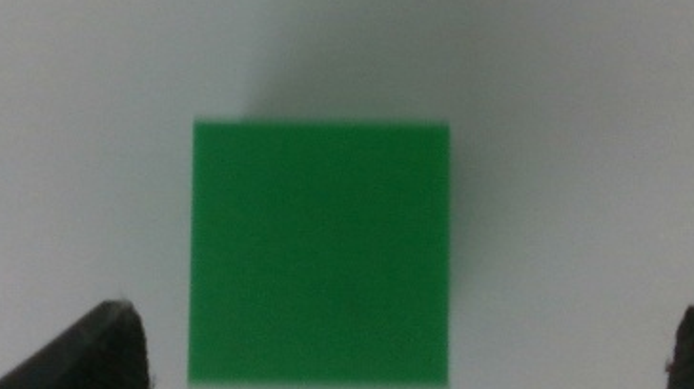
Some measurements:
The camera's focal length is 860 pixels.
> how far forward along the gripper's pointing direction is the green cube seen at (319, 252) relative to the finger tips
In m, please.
0.047 metres
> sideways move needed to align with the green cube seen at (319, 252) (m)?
left 0.014 metres
